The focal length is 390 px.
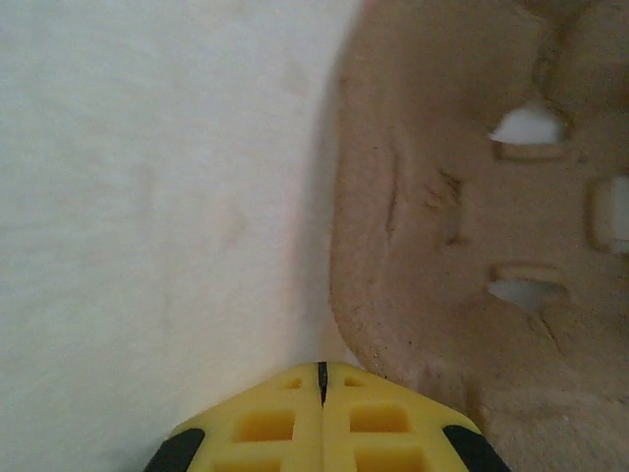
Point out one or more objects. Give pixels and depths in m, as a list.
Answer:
- brown pulp cup carrier (462, 237): 0.116 m

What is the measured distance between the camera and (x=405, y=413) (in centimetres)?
6.8

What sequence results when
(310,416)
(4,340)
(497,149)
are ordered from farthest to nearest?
(497,149) → (310,416) → (4,340)

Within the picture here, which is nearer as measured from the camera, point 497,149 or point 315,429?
point 315,429

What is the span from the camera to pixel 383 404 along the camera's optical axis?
7.0 centimetres

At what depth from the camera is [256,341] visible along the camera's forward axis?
3.07 inches

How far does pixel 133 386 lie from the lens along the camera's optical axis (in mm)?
58

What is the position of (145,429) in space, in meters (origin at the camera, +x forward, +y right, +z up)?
(0.060, -0.027, -0.031)

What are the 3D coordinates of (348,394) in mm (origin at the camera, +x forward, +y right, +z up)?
(73, 6, -30)

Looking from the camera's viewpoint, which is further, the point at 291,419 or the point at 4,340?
the point at 291,419

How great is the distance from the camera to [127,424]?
2.28 inches

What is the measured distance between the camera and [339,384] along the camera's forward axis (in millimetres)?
78

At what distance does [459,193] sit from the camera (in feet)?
0.381

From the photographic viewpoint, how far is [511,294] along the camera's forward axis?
0.389 feet

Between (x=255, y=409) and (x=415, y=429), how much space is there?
0.093 feet

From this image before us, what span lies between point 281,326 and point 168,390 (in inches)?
1.08

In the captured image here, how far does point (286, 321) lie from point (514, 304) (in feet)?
0.250

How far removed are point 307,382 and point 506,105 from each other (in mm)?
97
